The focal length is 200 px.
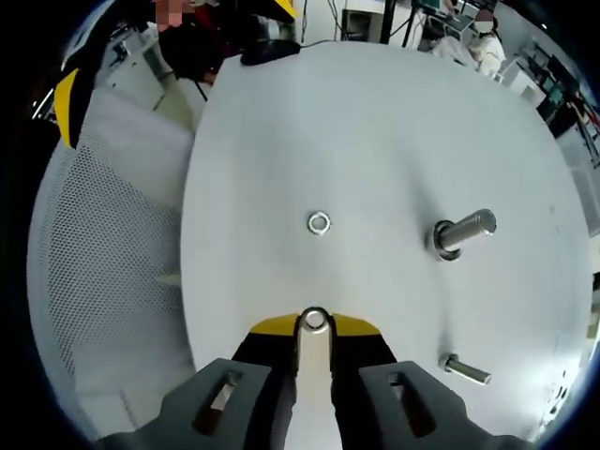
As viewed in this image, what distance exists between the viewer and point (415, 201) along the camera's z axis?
0.16 metres

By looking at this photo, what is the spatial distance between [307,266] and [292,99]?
0.639 feet

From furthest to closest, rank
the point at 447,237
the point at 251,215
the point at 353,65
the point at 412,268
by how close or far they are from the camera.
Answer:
the point at 353,65
the point at 251,215
the point at 412,268
the point at 447,237

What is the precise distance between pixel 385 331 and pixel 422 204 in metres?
0.11

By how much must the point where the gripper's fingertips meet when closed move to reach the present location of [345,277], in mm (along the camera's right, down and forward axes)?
(25, -26, 18)

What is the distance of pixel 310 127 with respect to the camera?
188 millimetres

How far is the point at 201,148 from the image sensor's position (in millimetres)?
194

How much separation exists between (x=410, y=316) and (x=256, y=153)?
0.658ft

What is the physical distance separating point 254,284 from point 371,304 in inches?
3.56

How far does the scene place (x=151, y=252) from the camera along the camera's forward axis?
15.7 centimetres

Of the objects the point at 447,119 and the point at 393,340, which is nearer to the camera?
the point at 393,340

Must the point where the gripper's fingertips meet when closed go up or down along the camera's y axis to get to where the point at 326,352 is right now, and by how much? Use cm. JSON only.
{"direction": "down", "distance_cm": 2.9}

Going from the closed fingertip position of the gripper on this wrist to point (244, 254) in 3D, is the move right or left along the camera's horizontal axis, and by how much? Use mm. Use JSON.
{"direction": "left", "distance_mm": 54}

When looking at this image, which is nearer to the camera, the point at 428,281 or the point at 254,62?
the point at 428,281

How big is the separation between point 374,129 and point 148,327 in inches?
12.17

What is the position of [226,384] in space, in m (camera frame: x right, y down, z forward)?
(-0.027, 0.052, 0.047)

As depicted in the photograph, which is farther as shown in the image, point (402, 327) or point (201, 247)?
point (201, 247)

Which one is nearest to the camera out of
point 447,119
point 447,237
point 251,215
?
point 447,237

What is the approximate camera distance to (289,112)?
0.650ft

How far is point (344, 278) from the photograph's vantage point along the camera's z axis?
0.14 m

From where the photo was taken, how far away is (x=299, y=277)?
14.6cm

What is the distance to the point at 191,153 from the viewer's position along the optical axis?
194mm

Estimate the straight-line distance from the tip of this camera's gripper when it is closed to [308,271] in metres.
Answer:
0.04

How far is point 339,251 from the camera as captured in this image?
15.0 cm

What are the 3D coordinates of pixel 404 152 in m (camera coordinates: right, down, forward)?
(0.098, -0.078, 0.174)

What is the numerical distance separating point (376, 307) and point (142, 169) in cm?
26.1

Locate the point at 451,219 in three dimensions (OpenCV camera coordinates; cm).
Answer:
(13.4, -0.9, 15.1)
